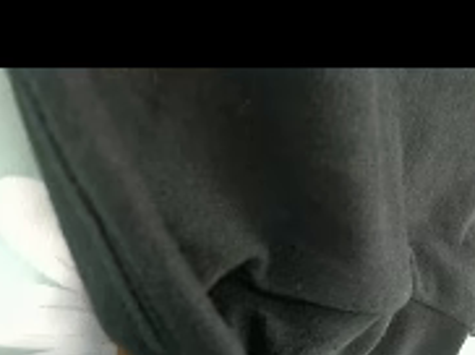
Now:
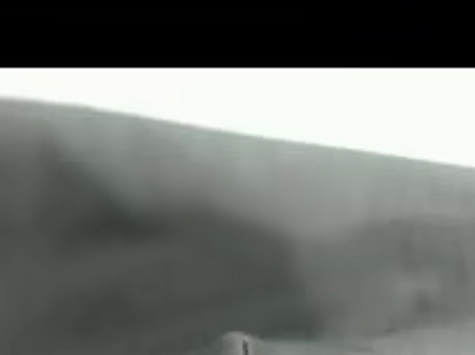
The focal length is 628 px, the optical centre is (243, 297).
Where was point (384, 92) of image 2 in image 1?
out of view
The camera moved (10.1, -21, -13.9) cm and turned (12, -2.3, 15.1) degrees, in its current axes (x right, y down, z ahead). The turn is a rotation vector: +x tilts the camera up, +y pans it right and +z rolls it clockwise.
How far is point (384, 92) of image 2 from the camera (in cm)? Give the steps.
In image 1: out of view, so can't triangulate
Depth ≈ 35.4 cm
